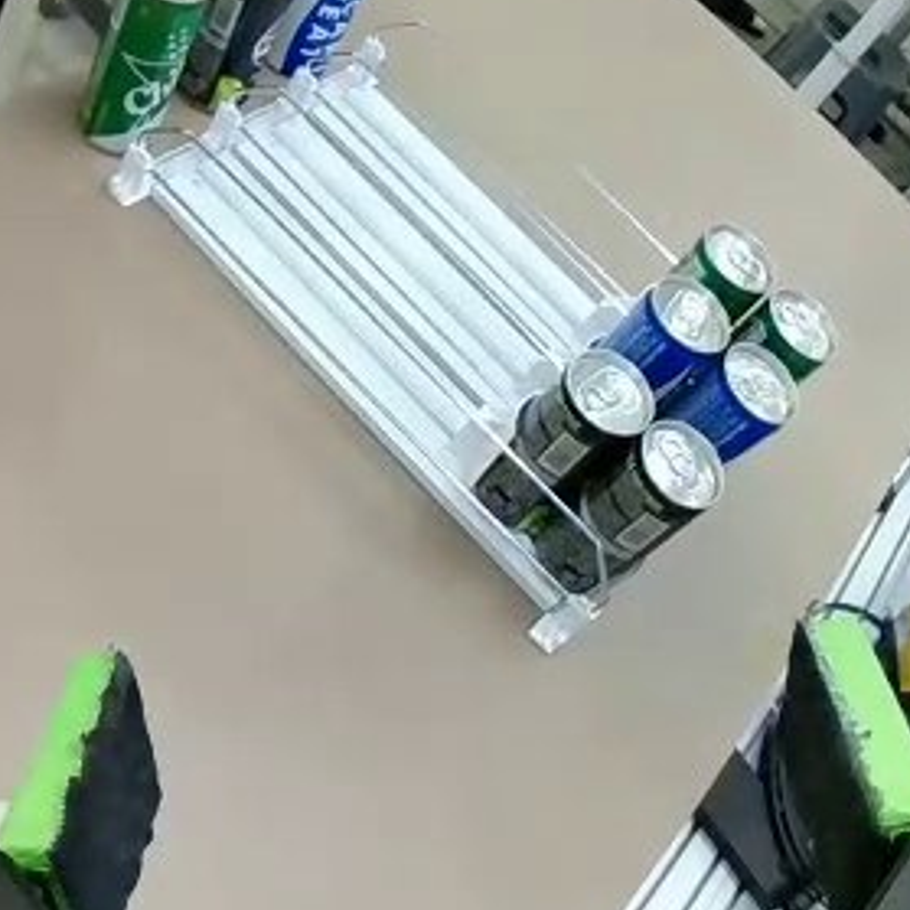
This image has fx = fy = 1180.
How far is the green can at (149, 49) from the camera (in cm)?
69.1
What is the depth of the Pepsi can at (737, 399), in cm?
65.7
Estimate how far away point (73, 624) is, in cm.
54.1
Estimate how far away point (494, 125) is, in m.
0.888
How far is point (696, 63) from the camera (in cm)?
107.7
